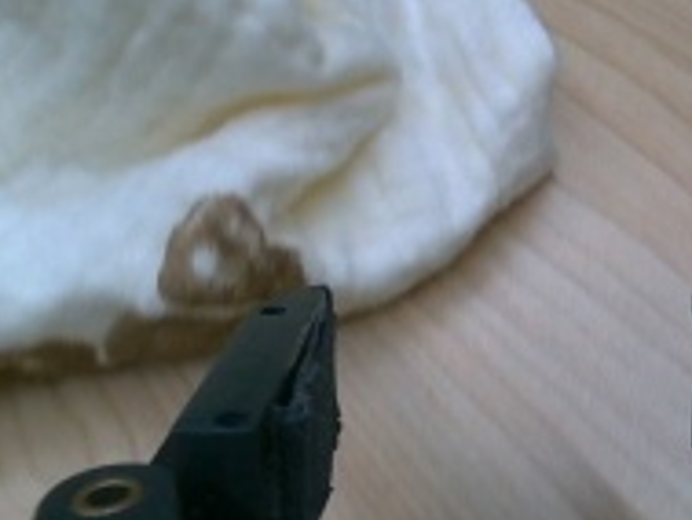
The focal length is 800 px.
- Tell me how far into the scene the spot at [554, 258] sits, measured from the camera. In inches, please.
= 5.7
- How far back from the lens is the spot at [408, 181] (inches)?
= 5.9
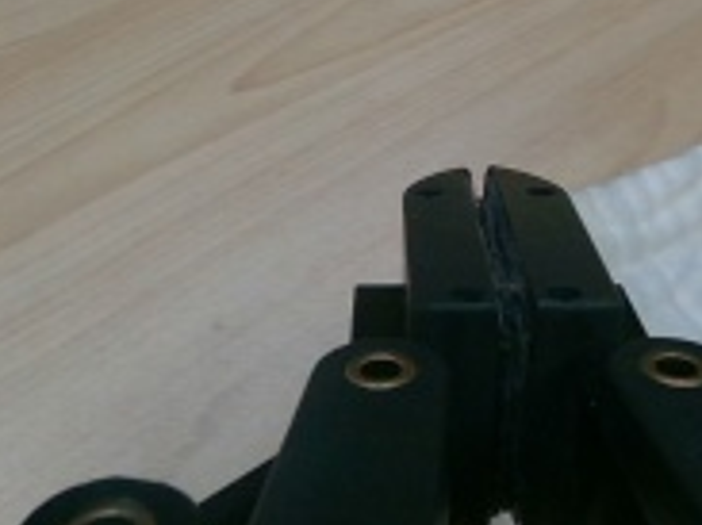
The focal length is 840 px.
- Tell me how far into the scene the spot at [700, 319] sits, measured from the camera. In inches, please.
= 6.8
- How far back from the lens is the spot at [335, 473] (inches)?
= 2.6
